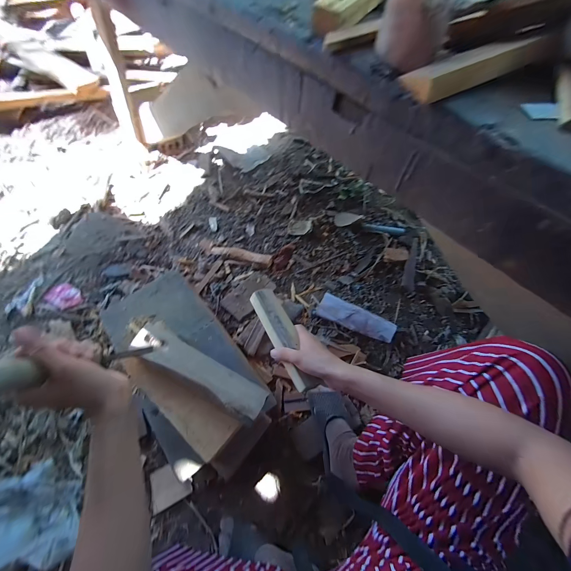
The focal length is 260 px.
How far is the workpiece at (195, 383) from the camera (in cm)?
48.2
